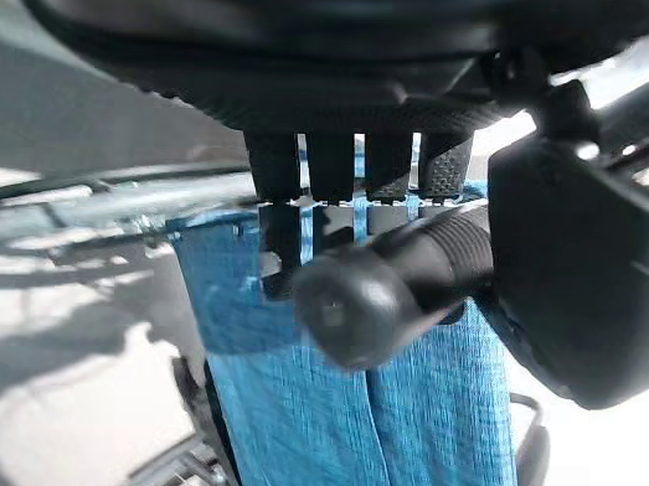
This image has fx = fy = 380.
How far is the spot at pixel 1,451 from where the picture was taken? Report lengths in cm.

I'd say 64.7 centimeters.

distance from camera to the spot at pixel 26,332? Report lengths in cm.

Depth: 68.4 centimeters.

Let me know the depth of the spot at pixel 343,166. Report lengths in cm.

Maybe 13.2 centimeters.

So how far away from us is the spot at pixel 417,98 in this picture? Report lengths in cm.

I'd say 7.0 centimeters.

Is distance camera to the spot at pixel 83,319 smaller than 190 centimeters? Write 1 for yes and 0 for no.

1

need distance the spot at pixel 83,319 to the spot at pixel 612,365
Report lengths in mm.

About 850 millimeters, straight-line.

